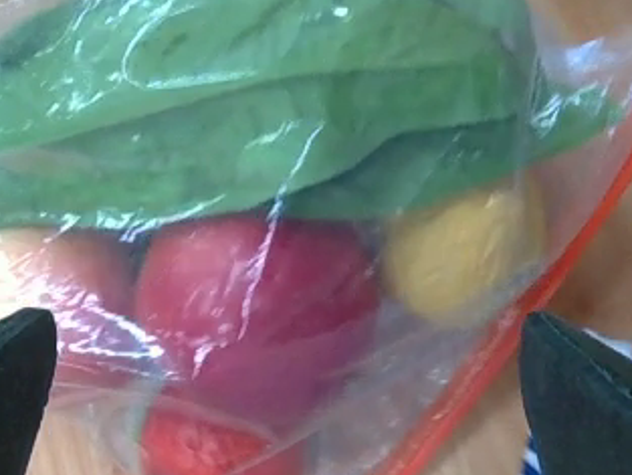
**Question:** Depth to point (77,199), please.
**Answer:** 21.2 centimeters, roughly.

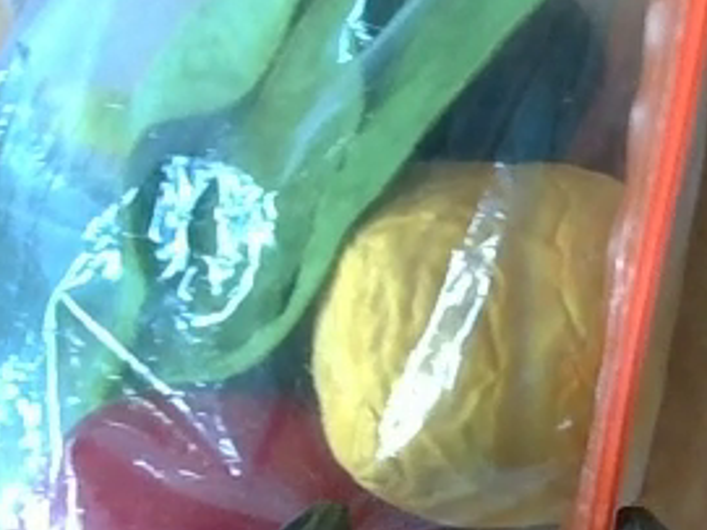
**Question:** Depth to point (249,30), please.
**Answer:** 16.9 centimeters, roughly.

